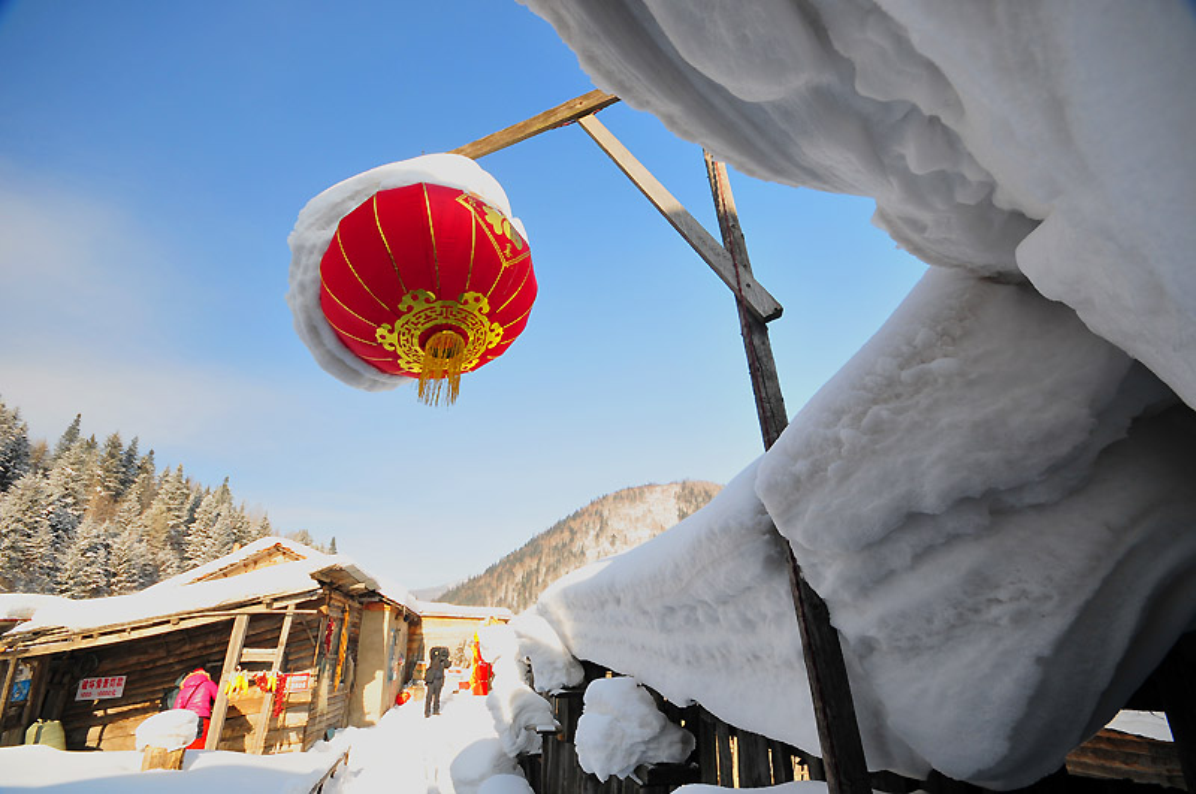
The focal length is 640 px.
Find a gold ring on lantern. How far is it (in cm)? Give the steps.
Position in the image: (440, 340)
Opposite edges: (398, 358), (489, 319)
Apparent size = √((489 − 398)² + (358 − 319)²) = 99 px
True size ≈ 34.7 cm
Depth = focal length × true size ÷ apparent size = 640 × 34.7 ÷ 99 = 224.3 cm
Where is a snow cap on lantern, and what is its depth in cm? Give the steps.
Position in the image: (410, 274)
Opposite edges: (296, 328), (521, 223)
Apparent size = √((521 − 296)² + (328 − 223)²) = 248 px
True size ≈ 82.4 cm
Depth = focal length × true size ÷ apparent size = 640 × 82.4 ÷ 248 = 212.6 cm
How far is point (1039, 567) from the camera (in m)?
0.99
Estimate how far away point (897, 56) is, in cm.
76.9
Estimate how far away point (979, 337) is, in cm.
100.4
